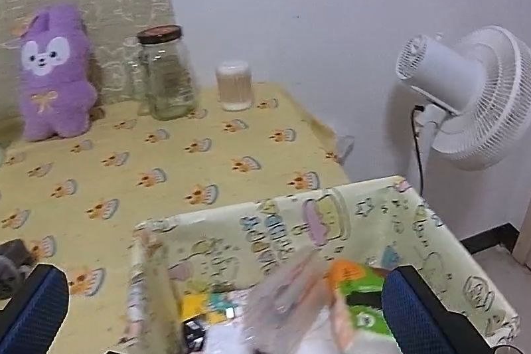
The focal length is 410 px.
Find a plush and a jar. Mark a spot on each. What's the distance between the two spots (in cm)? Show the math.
Plush: pixel (59, 96), depth ≈ 61.5 cm
Jar: pixel (166, 63), depth ≈ 62.1 cm
Offset across the image ≈ 18.1 cm
Depth offset = 62.1 - 61.5 = 0.6 cm
Total distance = √(offset across the image² + depth offset²) = √(18.1² + 0.6²) = 18.1 cm
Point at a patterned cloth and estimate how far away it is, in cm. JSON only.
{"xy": [74, 198], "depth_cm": 48.8}
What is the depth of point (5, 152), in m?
0.624
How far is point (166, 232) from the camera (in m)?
0.270
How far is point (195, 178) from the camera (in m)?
0.498
